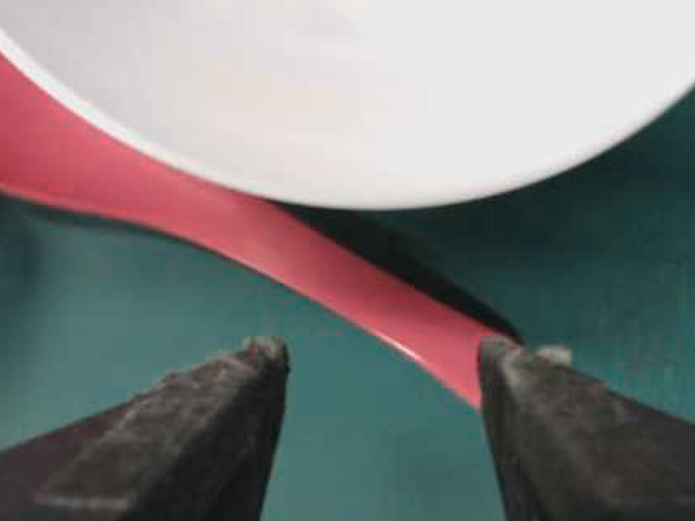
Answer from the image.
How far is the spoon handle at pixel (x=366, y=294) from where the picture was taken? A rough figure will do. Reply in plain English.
Somewhere near 9 inches.
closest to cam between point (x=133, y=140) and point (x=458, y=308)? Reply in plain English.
That's point (x=133, y=140).
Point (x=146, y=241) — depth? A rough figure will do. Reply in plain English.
Close to 9 inches.
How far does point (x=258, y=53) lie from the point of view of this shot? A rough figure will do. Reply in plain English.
Maybe 8 inches.
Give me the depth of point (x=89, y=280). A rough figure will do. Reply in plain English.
I'd say 9 inches.
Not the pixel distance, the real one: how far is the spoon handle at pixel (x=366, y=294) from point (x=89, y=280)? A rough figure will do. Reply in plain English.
That's roughly 2 inches.
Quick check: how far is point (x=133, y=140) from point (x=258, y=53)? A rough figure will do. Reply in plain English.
I get 2 inches.
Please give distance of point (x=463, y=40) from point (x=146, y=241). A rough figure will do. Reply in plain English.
That's roughly 3 inches.
